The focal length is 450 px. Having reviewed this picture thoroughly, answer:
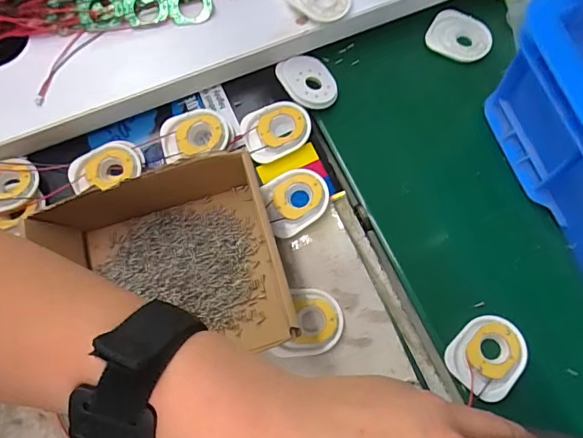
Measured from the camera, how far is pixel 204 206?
36.2 centimetres

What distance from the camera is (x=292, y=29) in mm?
385

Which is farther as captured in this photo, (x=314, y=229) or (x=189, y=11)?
(x=189, y=11)

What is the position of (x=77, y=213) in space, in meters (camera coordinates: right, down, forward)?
(-0.156, -0.004, 0.328)

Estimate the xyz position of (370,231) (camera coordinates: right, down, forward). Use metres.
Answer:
(0.069, 0.011, 0.391)

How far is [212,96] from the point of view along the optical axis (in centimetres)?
40.5

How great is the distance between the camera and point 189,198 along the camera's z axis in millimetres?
358

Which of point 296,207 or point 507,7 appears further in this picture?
point 507,7

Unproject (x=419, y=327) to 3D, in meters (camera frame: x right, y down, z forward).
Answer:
(0.097, 0.083, 0.345)

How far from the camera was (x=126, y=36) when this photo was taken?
1.291 ft

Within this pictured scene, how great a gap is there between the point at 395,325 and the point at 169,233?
0.606 feet

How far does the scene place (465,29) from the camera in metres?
0.422

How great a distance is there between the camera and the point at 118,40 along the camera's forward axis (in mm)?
392

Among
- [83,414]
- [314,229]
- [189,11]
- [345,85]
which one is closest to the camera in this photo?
[83,414]

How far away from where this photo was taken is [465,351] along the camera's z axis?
0.333 meters

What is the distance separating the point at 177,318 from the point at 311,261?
0.572ft

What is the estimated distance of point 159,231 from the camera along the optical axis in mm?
355

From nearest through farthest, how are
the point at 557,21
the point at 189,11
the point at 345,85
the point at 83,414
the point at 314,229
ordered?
the point at 83,414
the point at 557,21
the point at 314,229
the point at 189,11
the point at 345,85

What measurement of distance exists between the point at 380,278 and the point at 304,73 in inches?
7.50

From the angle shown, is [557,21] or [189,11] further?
[189,11]

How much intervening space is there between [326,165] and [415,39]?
159 mm

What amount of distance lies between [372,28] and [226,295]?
27.1cm

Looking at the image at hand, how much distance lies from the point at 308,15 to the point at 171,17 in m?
0.118
